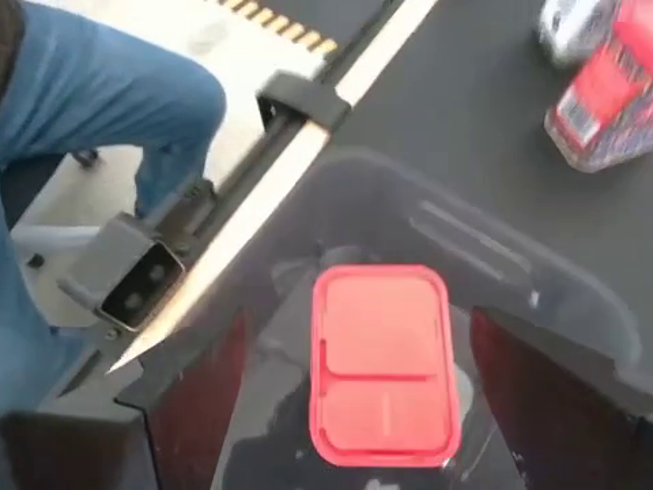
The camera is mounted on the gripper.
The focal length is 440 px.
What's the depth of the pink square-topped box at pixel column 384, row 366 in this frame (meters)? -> 0.15 meters.
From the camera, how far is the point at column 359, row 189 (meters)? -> It's about 0.27 meters away.
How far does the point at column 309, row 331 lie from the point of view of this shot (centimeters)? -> The camera is 24 centimeters from the point at column 309, row 331.
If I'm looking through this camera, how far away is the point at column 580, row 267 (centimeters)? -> About 25 centimeters.
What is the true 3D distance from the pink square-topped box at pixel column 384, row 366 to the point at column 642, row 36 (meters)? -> That's roughly 0.20 meters.
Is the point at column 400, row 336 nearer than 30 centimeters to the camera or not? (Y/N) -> Y.
